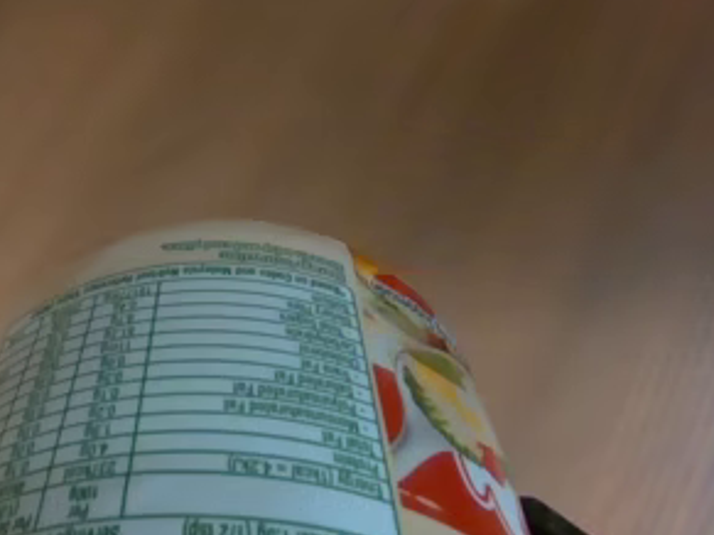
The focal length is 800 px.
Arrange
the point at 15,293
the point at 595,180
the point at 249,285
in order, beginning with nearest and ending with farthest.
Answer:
the point at 249,285
the point at 15,293
the point at 595,180

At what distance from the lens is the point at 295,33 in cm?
25.8

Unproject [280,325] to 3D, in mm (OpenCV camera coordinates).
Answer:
(-8, 6, 77)

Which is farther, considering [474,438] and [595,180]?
[595,180]

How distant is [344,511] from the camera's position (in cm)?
6.3

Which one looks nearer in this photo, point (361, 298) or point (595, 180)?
point (361, 298)

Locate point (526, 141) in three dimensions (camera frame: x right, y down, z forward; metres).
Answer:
(0.050, -0.039, 0.253)

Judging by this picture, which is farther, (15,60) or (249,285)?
(15,60)

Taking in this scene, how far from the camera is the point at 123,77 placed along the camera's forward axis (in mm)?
250

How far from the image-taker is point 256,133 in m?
0.249

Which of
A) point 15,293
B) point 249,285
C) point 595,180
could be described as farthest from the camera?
point 595,180

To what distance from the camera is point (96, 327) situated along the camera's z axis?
3.01 inches

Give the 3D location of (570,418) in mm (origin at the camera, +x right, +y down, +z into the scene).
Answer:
(57, 41, 235)

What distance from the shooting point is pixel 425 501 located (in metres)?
0.068

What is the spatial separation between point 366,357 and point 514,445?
6.46 inches

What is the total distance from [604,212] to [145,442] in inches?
8.18

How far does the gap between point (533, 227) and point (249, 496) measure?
19.7 cm

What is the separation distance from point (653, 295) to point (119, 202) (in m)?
0.159

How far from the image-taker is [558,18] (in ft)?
0.867

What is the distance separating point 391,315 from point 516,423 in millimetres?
156

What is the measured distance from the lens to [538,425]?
0.767 feet

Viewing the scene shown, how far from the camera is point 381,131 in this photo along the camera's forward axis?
251 mm

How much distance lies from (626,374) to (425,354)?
168 mm
